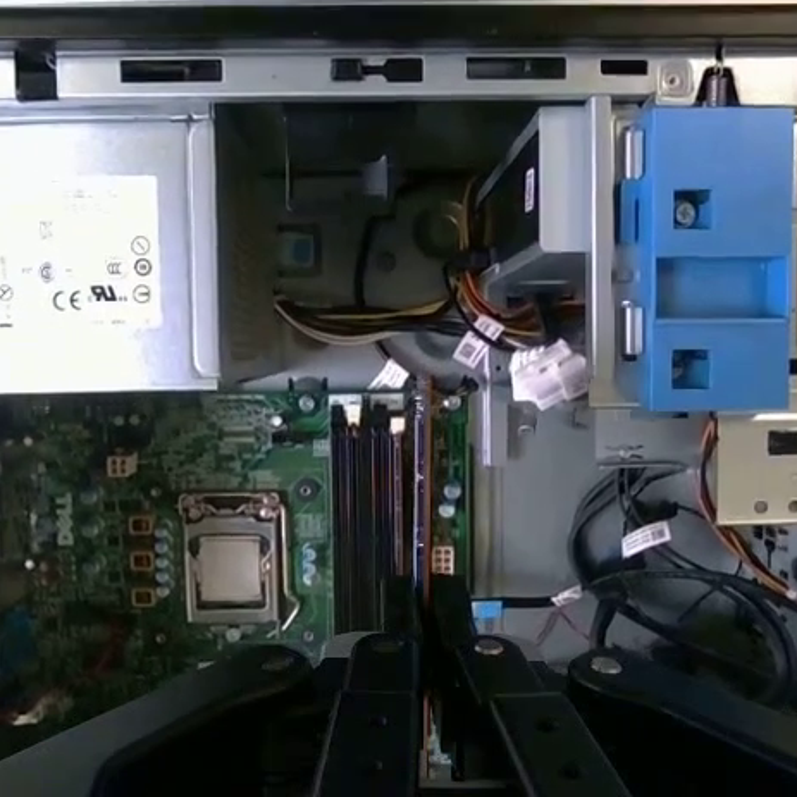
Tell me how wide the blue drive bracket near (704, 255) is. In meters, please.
around 0.044 m
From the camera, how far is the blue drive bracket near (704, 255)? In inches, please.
around 7.2 in
